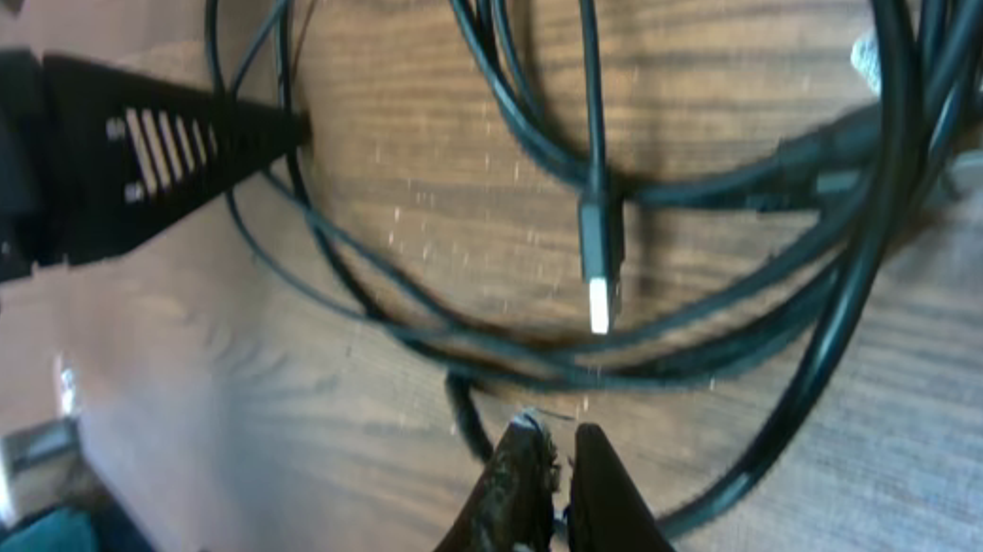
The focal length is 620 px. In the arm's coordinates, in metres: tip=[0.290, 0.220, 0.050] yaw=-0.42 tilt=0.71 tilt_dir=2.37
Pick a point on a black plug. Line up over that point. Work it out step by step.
Black plug: at (602, 214)
Where the gripper would land: (732, 341)
Offset right in the image ≈ -0.028 m
Offset up in the image ≈ 0.028 m
Image right, in the arm's axes = (cos(yaw), sin(yaw)) = (cos(-0.42), sin(-0.42)) = (0.913, -0.408)
Image up, in the arm's axes = (-sin(yaw), cos(yaw)) = (0.408, 0.913)
Move = offset right × image right + offset up × image up = -0.028 × (0.913, -0.408) + 0.028 × (0.408, 0.913) = (-0.014, 0.037) m
Goal = tip + move = (0.290, 0.220) + (-0.014, 0.037) = (0.276, 0.257) m
Length of the move = √((-0.014)² + 0.037²) = 0.040 m
Lined up already (within 0.02 m)? 0.040 ≥ 0.02, so no
